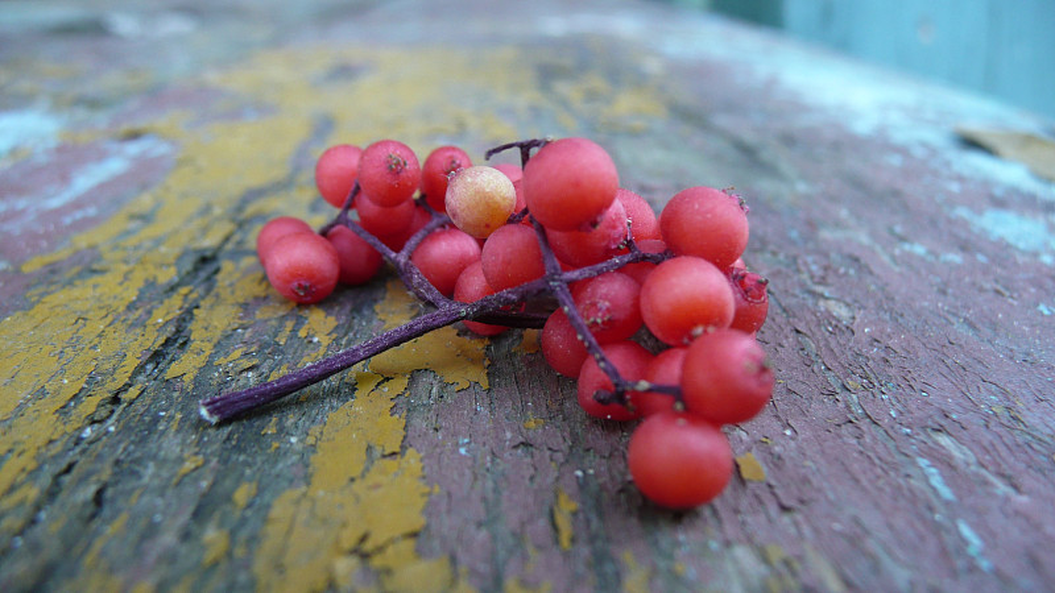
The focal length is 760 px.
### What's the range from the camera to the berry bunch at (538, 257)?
Around 5.3 cm.

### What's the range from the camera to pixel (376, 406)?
Around 5.5 cm.

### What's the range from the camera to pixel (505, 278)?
Around 5.4 cm.

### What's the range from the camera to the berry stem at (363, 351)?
Around 5.6 cm.

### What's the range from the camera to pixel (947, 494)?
Around 4.7 cm.

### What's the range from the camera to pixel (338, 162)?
Around 6.7 cm.

